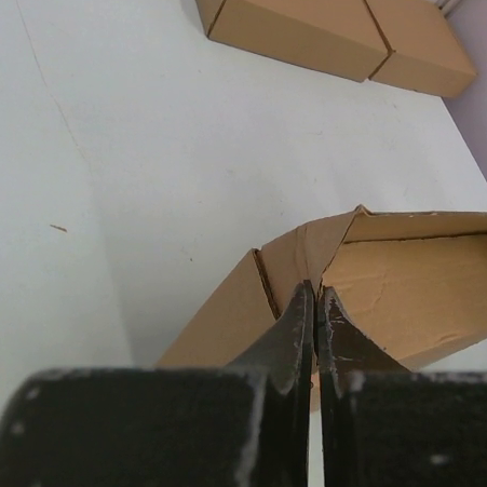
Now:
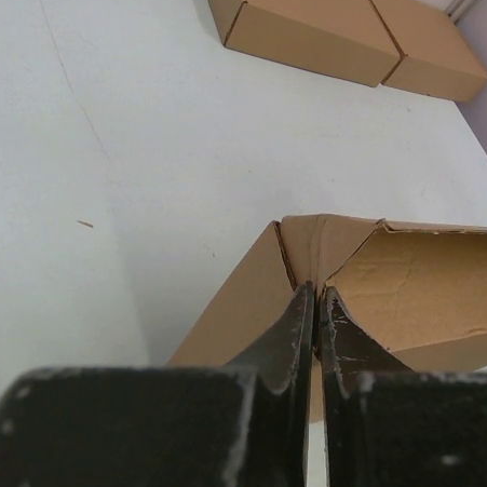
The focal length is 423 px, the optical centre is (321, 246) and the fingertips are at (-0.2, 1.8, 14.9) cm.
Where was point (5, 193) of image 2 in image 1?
out of view
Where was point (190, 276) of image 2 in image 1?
[168, 283]
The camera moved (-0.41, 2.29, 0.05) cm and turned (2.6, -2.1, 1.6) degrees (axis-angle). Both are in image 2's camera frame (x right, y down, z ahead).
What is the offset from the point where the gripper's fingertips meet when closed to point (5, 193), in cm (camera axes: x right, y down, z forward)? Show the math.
Same point in image 1: out of view, so can't triangulate
Depth by eye ≈ 29.3 cm
Right of the camera ≈ -22.1 cm
Down from the camera ≈ -3.7 cm
Offset = (right, down, depth) - fingertips = (-22.1, -3.7, 29.3) - (-0.2, 1.8, 14.9) = (-21.9, -5.5, 14.4) cm
Between the fingers? no
